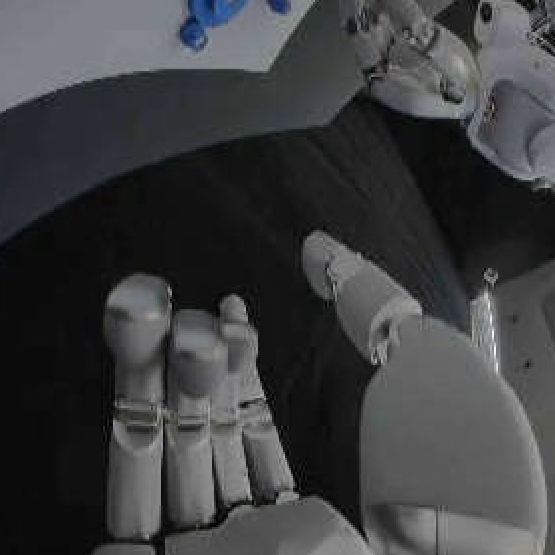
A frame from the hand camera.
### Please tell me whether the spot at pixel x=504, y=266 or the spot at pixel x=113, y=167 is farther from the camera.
spot at pixel x=504, y=266

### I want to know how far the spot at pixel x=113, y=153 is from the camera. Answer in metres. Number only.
0.270

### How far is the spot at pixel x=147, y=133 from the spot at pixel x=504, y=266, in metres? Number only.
3.744

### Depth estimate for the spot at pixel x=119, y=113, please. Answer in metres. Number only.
0.232

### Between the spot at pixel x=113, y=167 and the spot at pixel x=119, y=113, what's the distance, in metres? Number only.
0.073

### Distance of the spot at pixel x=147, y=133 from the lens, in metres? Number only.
0.294

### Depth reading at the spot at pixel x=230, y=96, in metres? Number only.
0.361

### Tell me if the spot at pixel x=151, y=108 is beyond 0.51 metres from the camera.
No.

